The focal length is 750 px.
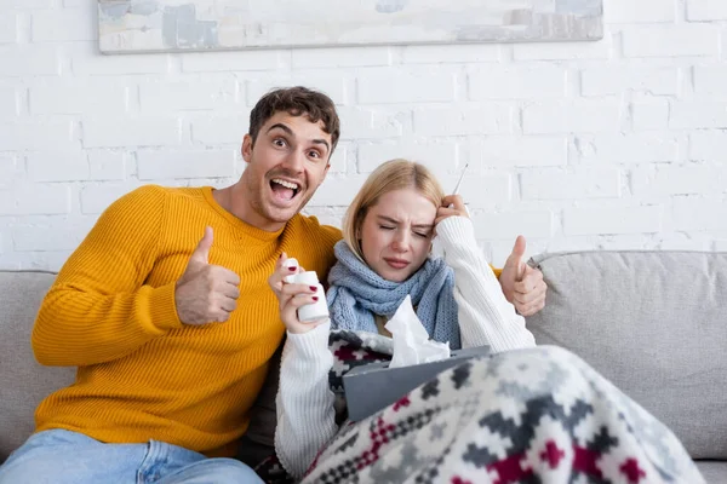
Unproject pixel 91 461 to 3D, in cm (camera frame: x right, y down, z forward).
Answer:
(-49, 39, 134)

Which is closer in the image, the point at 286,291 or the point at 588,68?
the point at 286,291

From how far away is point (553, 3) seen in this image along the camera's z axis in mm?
1929

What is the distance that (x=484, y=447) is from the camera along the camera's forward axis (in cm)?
97

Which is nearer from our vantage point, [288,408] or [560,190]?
[288,408]

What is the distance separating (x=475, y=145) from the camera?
1971 millimetres

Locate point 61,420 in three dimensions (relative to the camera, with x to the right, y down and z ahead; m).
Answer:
(-0.58, 0.34, 1.43)

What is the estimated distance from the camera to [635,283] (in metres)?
1.64

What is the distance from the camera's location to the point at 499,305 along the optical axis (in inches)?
60.0

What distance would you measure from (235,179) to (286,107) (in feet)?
1.31

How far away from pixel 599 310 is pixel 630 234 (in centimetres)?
46

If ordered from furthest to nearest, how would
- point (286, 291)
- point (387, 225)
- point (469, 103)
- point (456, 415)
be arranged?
point (469, 103)
point (387, 225)
point (286, 291)
point (456, 415)

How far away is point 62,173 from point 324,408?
1.03 m

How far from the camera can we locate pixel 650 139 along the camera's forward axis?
199 centimetres

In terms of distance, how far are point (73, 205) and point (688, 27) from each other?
1685 millimetres

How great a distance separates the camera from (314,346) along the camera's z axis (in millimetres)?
1340

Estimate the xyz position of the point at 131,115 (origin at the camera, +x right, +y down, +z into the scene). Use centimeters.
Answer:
(-60, -33, 194)

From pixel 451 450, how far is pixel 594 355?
704 mm

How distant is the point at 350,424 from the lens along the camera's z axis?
1287 mm

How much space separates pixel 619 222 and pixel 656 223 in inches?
3.8

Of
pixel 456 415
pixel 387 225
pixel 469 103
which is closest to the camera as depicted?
pixel 456 415

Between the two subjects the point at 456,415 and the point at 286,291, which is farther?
the point at 286,291

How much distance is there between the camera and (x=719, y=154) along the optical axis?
6.53 ft
